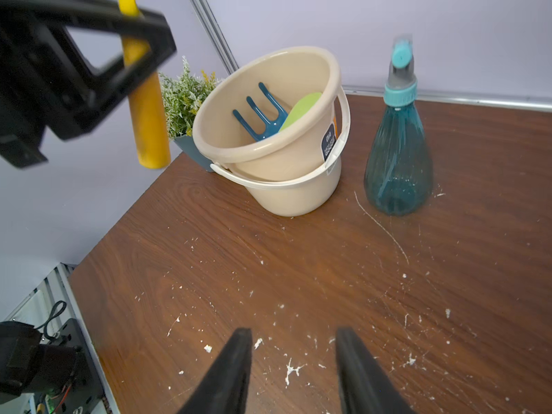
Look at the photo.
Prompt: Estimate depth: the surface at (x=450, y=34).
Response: 370mm.

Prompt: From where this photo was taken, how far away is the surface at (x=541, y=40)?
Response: 312mm.

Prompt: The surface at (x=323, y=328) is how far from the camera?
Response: 310mm.

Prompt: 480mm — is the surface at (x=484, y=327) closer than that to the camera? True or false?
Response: True.

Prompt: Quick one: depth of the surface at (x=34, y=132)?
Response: 137mm.

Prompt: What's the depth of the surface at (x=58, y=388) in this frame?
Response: 386mm.

